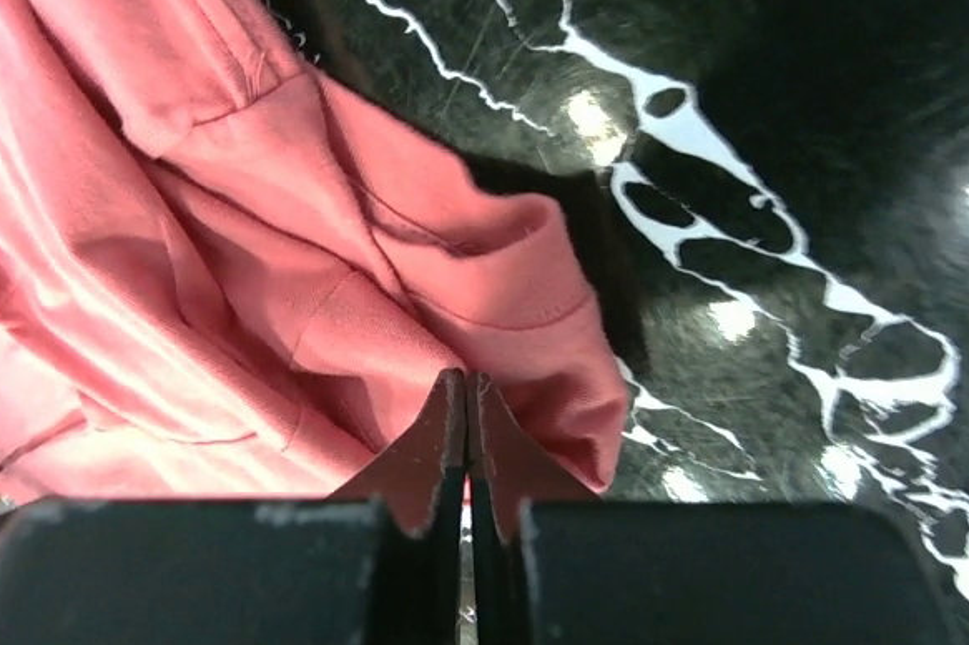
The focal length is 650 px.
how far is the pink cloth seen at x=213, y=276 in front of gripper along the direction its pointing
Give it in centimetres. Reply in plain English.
Looks like 2.5 cm.

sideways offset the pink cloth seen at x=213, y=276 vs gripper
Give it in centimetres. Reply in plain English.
Probably 6.1 cm to the left.

